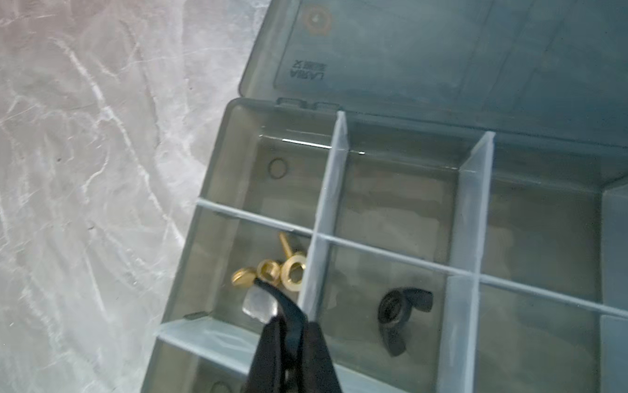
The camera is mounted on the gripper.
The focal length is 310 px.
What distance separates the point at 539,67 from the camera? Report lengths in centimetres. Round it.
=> 21 cm
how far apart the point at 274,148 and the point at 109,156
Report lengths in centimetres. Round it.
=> 15 cm
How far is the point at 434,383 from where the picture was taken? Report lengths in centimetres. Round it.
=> 19 cm
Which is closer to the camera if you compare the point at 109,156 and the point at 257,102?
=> the point at 257,102
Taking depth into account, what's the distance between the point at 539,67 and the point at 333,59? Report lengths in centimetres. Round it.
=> 14 cm
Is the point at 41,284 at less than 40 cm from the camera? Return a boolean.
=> true
